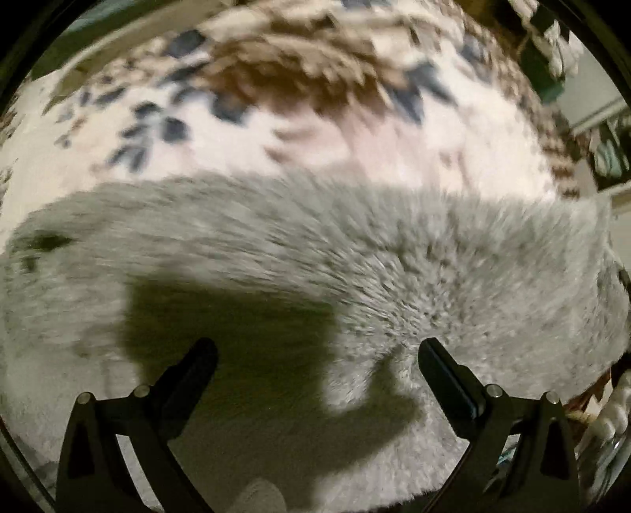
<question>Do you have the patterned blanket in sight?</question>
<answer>Yep.</answer>
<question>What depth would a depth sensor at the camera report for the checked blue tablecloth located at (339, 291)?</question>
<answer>This image doesn't seem to have a checked blue tablecloth in it.</answer>
